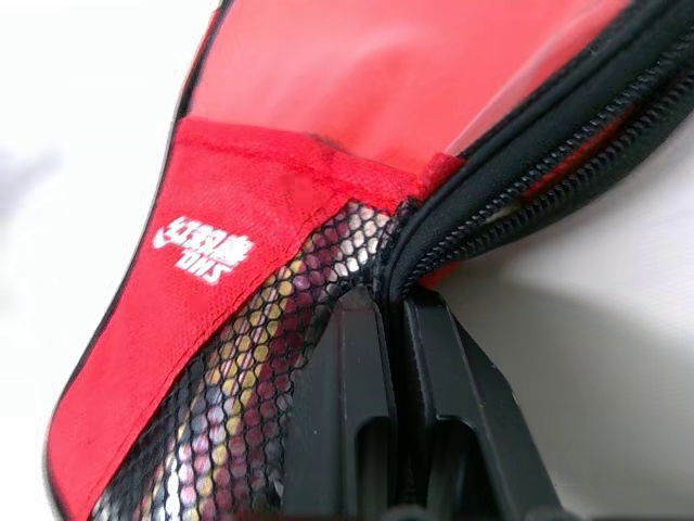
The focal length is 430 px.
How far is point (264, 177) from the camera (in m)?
0.119
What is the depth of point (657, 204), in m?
0.084
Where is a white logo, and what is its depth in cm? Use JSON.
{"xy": [205, 243], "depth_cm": 11.7}
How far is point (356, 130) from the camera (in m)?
0.117
